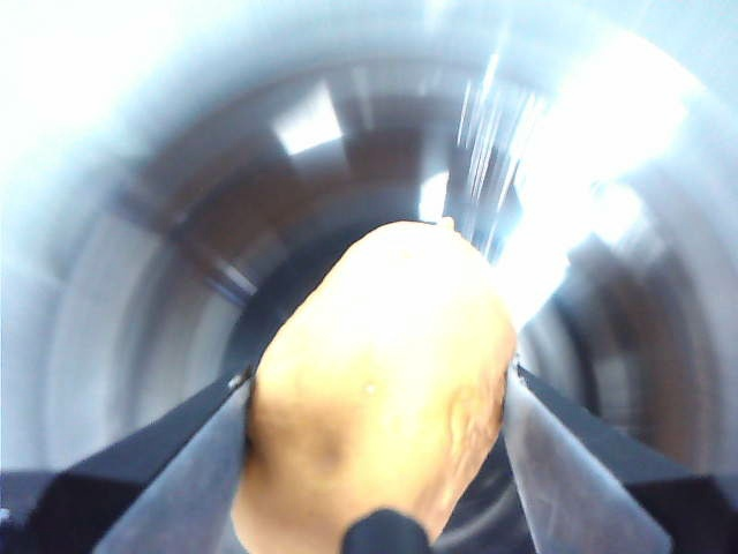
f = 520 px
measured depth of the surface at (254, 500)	11 centimetres
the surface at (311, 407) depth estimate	11 centimetres
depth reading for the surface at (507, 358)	13 centimetres
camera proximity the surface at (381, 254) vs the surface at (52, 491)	the surface at (52, 491)
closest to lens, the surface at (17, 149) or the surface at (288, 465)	the surface at (288, 465)
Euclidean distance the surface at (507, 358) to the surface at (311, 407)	5 centimetres
